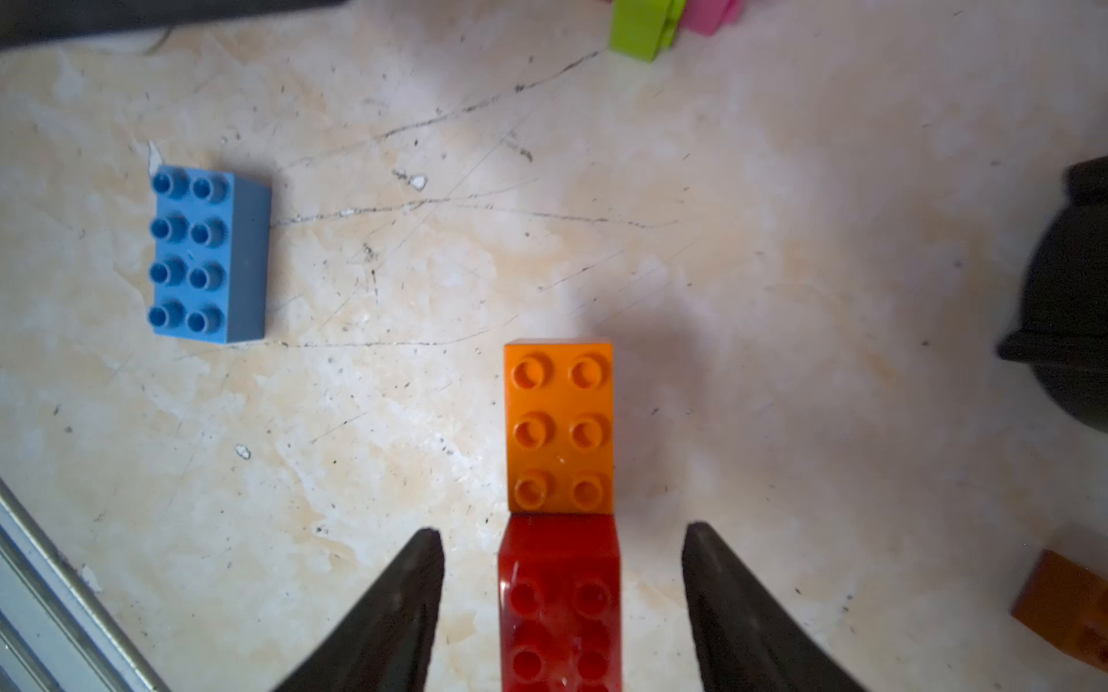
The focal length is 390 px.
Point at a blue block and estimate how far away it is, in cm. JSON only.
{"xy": [209, 226], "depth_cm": 15.0}
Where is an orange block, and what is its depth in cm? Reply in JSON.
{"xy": [556, 373], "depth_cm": 11.2}
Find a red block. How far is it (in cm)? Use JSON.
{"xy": [560, 551], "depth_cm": 9.8}
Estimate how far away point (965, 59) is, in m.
0.153
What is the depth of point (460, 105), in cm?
16.4
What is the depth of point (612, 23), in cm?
14.8
